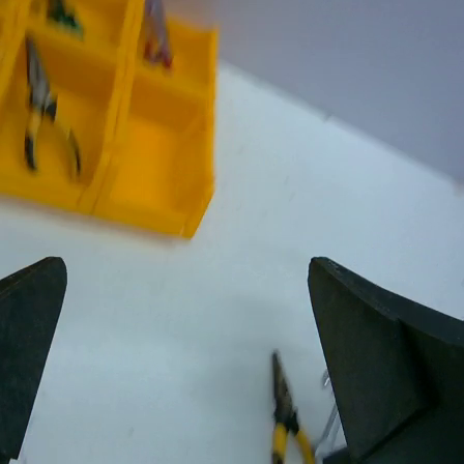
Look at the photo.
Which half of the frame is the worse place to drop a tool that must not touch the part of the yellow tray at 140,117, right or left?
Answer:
left
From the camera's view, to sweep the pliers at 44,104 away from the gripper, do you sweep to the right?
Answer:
no
